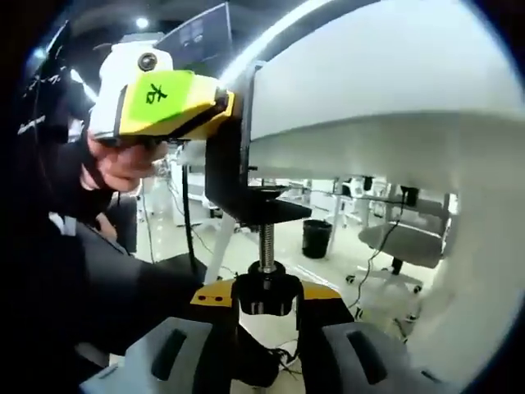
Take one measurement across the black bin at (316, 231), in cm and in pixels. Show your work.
Physical span ≈ 20.5 cm
Edges: (302, 238), (328, 239)
Span in pixels = √((328 - 302)² + (239 - 238)²) = 26 px
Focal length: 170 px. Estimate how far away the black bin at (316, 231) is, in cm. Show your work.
Depth = focal length · physical span / span in pixels = 170 · 20.5 / 26 = 134.0 cm
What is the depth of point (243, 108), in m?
0.046
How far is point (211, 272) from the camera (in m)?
0.719
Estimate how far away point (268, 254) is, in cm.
8.8
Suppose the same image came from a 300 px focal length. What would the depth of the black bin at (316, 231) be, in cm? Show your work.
Depth = focal length · physical span / span in pixels = 300 · 20.5 / 26 = 236.5 cm
